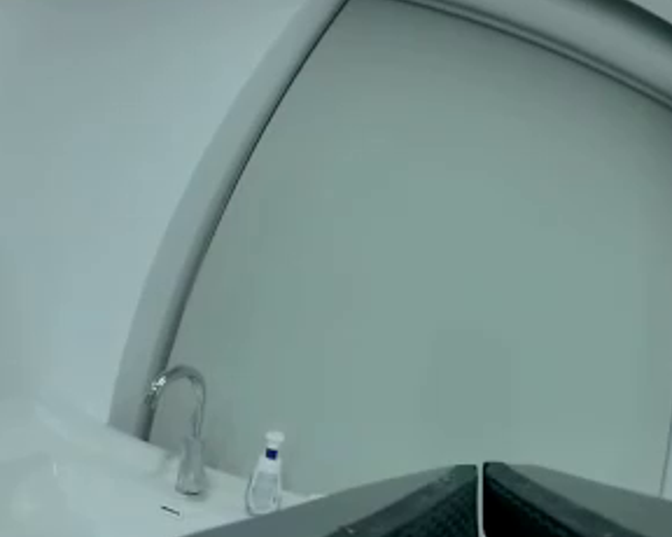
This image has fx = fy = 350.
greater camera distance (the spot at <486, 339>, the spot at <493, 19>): The spot at <493, 19>
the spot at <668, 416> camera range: 0.674 meters
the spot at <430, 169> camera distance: 1.028 meters
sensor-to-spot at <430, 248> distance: 0.949 meters
